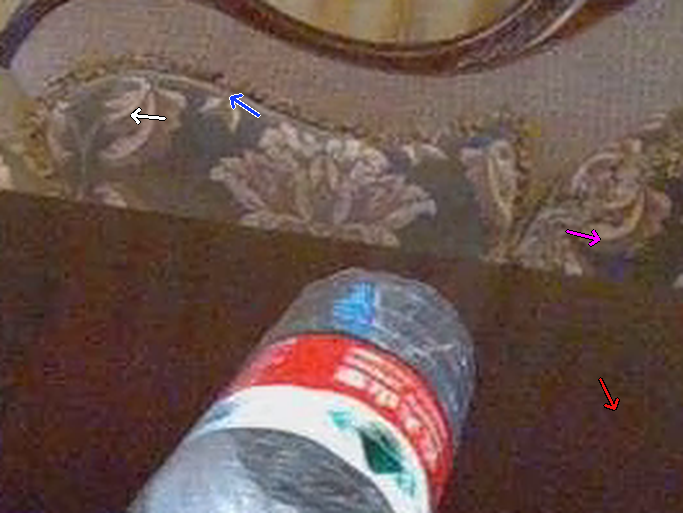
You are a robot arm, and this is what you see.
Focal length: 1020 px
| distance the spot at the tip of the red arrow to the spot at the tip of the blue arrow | 1.10 metres |
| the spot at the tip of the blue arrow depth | 1.43 metres |
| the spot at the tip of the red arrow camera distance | 0.40 metres |
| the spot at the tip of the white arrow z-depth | 1.35 metres |
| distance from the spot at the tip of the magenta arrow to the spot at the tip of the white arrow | 0.66 metres |
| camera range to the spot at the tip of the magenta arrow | 1.47 metres |
